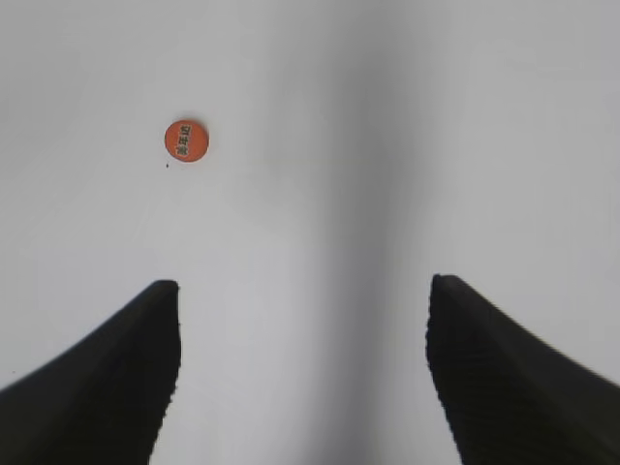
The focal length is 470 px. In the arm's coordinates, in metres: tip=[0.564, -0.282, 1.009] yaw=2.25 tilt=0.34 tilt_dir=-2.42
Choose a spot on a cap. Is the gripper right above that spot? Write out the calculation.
Cap: pixel (186, 140)
Going straight down, the gripper lands at: (306, 223)
Offset right in the image: about -0.082 m
Offset up in the image: about 0.059 m
Image right, in the arm's axes = (cos(yaw), sin(yaw)) = (cos(2.25), sin(2.25)) = (-0.628, 0.778)
Image up, in the arm's axes = (-sin(yaw), cos(yaw)) = (-0.778, -0.628)
Move = offset right * image right + offset up * image up = -0.082 * (-0.628, 0.778) + 0.059 * (-0.778, -0.628) = (0.006, -0.101) m
Goal = tip + move = (0.564, -0.282) + (0.006, -0.101) = (0.570, -0.383) m
Distance to move = sqrt(0.006^2 + (-0.101)^2) = 0.101 m
Lined up (within 0.02 m)? 0.101 >= 0.02, so no
